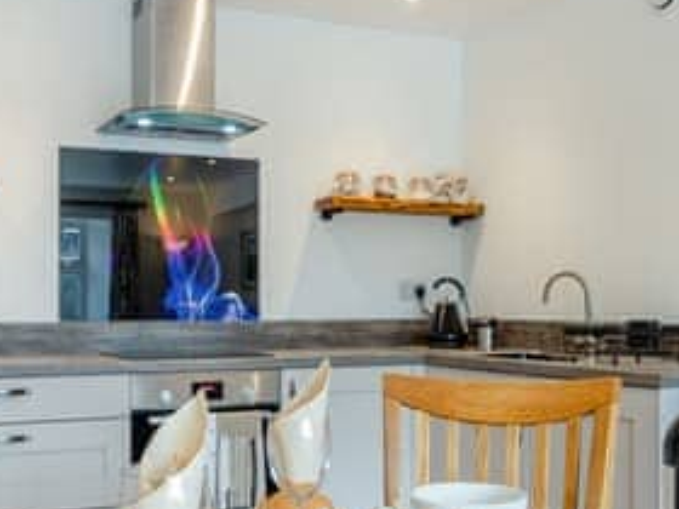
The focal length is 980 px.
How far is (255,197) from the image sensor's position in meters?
4.18

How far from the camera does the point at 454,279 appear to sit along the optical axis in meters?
4.59

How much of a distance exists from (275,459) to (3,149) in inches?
114

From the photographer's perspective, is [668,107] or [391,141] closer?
[668,107]

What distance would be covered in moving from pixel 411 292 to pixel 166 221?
1.20 meters

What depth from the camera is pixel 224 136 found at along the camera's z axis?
409 centimetres

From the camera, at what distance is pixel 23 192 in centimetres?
375

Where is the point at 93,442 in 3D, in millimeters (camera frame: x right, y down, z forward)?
(-808, 618, 3195)

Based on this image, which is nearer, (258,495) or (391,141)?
(258,495)

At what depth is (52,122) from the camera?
3.81 metres

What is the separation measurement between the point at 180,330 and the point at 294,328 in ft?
1.68

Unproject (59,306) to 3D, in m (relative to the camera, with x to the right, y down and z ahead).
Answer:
(-1.08, 0.20, 3.78)

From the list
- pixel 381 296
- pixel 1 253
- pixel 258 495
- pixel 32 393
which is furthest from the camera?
pixel 381 296

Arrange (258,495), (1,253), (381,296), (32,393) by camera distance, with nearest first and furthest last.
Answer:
(258,495)
(32,393)
(1,253)
(381,296)

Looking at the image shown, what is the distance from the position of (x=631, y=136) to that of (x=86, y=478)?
7.52 ft

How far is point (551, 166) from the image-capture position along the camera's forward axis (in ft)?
13.3

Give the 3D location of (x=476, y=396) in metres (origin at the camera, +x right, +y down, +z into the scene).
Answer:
(0.24, 0.25, 1.72)

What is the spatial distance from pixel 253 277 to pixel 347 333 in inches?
20.1

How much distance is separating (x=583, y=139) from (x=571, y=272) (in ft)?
1.74

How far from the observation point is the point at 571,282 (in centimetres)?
394

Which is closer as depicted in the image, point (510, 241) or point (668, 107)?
point (668, 107)

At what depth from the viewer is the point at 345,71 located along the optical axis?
441 centimetres

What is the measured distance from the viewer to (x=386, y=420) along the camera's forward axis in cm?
177
